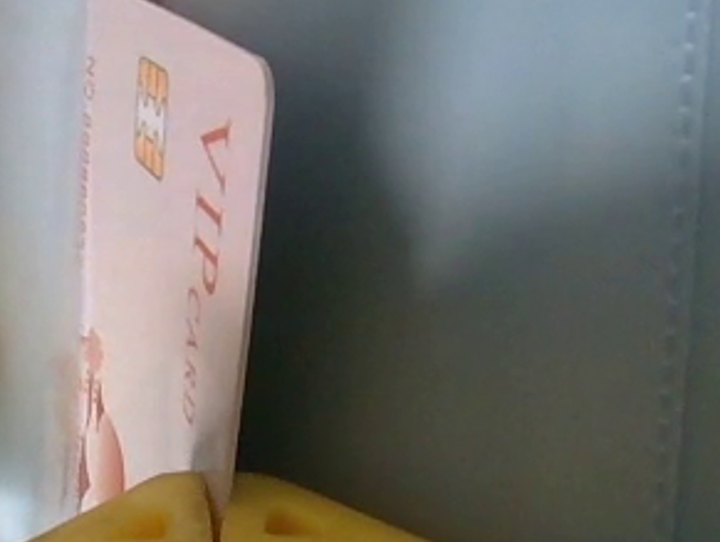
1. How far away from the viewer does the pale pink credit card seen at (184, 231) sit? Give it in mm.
It's roughly 91 millimetres from the lens.
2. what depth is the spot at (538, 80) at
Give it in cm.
The spot at (538, 80) sits about 8.0 centimetres away.
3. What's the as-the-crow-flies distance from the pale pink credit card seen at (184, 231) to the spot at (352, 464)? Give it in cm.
approx 2.9 centimetres
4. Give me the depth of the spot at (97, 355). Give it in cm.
11.9 centimetres from the camera.
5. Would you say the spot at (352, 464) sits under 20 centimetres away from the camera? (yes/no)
Yes
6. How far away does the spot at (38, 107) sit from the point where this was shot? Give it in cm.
13.1 centimetres or so.
